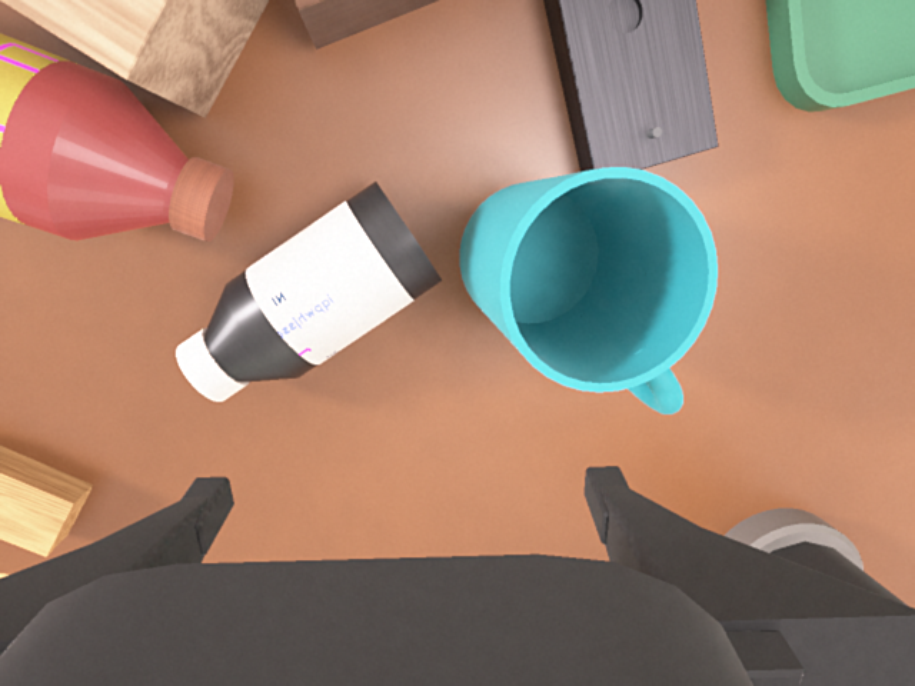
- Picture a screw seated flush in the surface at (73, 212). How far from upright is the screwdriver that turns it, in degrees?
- Approximately 49 degrees
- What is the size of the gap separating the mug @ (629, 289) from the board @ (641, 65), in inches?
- Approximately 0.3 inches
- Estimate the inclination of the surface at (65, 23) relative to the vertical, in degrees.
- Approximately 90 degrees
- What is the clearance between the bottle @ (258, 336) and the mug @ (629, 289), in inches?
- Approximately 0.4 inches
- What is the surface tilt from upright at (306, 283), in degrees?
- Approximately 73 degrees
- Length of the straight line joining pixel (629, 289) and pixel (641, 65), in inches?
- Approximately 3.8 inches
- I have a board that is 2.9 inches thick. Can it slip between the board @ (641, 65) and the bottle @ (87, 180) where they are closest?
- Yes
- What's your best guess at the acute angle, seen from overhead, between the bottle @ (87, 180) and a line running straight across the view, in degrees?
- Approximately 21 degrees
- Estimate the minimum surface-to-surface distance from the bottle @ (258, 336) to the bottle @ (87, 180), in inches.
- Approximately 0.7 inches
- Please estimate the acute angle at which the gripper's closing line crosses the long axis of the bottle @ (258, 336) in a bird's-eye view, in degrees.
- Approximately 32 degrees
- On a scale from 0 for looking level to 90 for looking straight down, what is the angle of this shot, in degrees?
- Approximately 75 degrees
